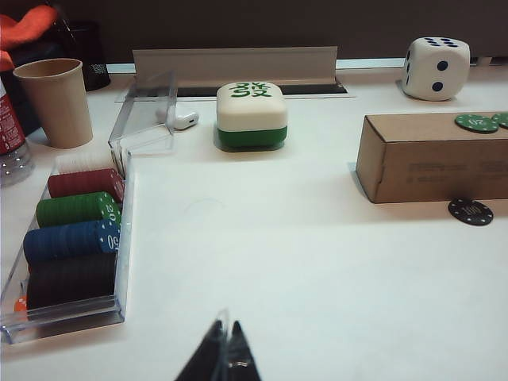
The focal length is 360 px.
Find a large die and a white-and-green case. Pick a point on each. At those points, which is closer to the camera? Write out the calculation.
Large die: pixel (436, 67), depth: about 54.9 cm
White-and-green case: pixel (251, 116), depth: about 41.6 cm
Comparison: 41.6 < 54.9
Answer: white-and-green case
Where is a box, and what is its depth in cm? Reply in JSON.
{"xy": [429, 159], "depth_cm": 33.2}
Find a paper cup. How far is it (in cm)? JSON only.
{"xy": [55, 98], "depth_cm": 41.5}
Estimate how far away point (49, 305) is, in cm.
23.1
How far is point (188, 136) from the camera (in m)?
0.477
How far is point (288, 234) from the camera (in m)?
0.319
